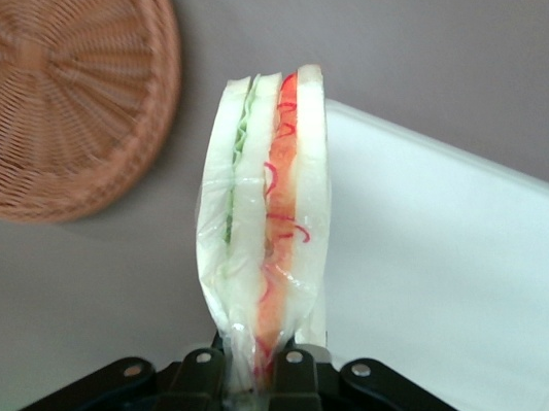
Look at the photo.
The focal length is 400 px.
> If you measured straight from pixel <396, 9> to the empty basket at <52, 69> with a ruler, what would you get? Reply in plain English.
Just about 31.8 centimeters.
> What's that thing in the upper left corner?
It's a round, brown wicker piece that looks like a basket.
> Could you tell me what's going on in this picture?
A black gripper is at a wrapped sandwich with white bread and an orange-red filling, with a round wicker piece and a white tray-like surface on a grey background.
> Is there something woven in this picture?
Yes, there is.
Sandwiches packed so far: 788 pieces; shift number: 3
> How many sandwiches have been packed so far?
788 pieces
